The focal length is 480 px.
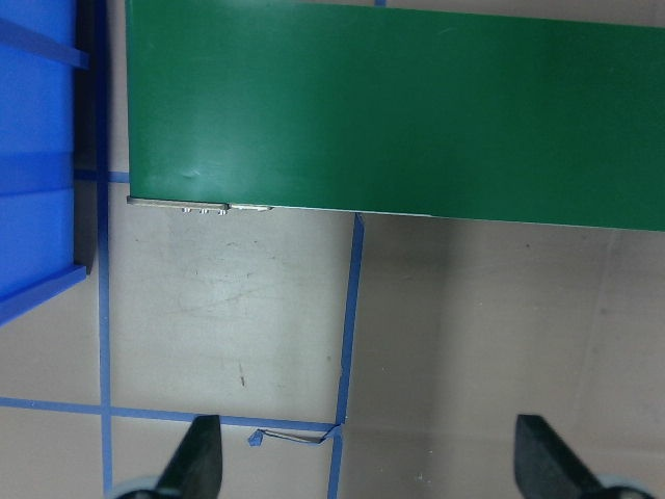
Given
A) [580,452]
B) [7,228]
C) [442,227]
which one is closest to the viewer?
[7,228]

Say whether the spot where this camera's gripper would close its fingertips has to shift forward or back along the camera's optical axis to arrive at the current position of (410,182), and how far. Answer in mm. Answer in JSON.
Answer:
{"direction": "forward", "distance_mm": 211}

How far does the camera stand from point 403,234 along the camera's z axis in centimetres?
45.3

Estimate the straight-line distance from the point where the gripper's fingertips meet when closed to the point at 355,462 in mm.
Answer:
380

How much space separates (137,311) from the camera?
1.539ft

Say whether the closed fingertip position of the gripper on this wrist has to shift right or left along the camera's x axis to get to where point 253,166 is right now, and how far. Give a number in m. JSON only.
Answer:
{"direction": "left", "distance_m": 0.075}

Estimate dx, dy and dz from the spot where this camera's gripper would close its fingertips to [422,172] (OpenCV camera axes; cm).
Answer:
(5.4, -11.8, 21.0)

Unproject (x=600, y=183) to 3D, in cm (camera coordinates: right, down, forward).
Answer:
(20.5, -5.3, 37.2)

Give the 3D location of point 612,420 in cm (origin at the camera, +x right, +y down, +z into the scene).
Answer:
(28.5, 17.4, 49.4)

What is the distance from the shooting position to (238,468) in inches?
19.88

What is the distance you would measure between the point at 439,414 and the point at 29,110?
1.479 feet

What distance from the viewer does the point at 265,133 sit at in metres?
0.366

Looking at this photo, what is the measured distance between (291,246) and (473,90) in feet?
0.683

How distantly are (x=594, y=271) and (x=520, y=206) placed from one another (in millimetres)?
145

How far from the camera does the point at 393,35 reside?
1.152 ft

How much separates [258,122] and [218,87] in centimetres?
3.8

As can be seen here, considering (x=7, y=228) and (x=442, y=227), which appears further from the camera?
(x=442, y=227)

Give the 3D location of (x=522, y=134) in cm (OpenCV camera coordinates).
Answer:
(14.2, -8.9, 36.6)

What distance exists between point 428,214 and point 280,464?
1.020 ft

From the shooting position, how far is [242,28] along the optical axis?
350 mm

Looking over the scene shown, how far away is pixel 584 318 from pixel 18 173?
50.6 cm

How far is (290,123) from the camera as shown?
1.195ft

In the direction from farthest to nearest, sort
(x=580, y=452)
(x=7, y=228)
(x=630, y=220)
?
1. (x=580, y=452)
2. (x=630, y=220)
3. (x=7, y=228)

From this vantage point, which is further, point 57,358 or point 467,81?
point 57,358

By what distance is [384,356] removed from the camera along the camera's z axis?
47.9 cm

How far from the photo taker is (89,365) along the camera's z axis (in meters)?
0.481

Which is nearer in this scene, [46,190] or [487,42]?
[487,42]
